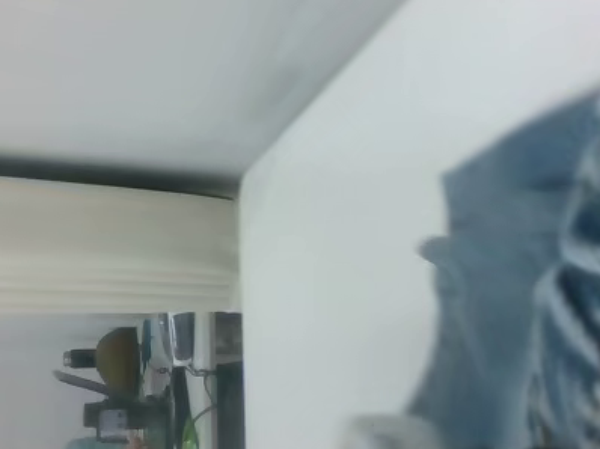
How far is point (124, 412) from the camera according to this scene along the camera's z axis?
283.1cm

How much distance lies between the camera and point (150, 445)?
2.60 m

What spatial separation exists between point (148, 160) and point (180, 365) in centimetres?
112.5

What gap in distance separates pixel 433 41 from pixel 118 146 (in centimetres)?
58.8

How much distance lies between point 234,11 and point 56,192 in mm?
506

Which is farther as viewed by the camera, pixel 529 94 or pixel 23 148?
pixel 23 148

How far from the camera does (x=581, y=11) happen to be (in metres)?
0.40

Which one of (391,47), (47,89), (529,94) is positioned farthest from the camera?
(47,89)

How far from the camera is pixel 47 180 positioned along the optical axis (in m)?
1.20

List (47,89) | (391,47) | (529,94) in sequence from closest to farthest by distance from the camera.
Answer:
1. (529,94)
2. (391,47)
3. (47,89)

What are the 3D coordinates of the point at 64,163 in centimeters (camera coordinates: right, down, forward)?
(-28.8, -7.5, 111.9)

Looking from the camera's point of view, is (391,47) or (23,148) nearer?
(391,47)

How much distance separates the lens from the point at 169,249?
116.1 cm

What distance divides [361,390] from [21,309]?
597 millimetres

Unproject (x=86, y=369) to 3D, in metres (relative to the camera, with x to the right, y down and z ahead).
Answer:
(-0.782, 0.534, 3.323)

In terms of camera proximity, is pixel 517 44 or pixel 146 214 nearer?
pixel 517 44

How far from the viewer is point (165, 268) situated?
1.16 meters

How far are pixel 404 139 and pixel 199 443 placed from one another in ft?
4.93

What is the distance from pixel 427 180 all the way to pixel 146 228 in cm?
66.5

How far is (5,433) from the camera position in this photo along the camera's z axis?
11.453 ft

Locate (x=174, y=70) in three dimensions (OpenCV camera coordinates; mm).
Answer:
(-113, -139, 831)

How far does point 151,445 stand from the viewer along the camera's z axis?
101.38 inches

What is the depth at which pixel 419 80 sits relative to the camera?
0.57 metres
